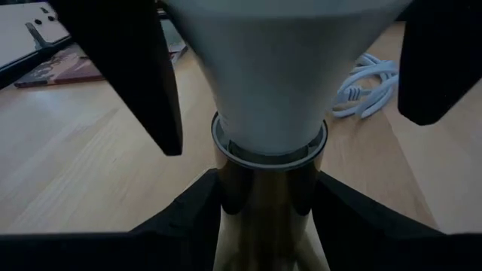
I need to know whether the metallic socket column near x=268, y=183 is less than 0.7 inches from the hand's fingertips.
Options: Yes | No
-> No
